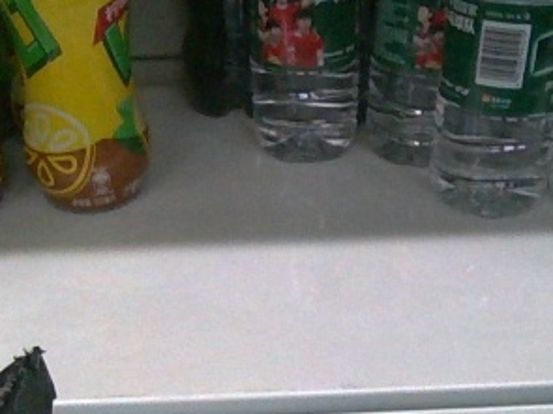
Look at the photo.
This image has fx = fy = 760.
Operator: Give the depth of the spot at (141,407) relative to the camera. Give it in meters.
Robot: 0.290 m
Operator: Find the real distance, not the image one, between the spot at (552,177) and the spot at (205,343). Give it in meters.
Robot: 0.213 m
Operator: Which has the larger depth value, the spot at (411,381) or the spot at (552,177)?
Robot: the spot at (552,177)
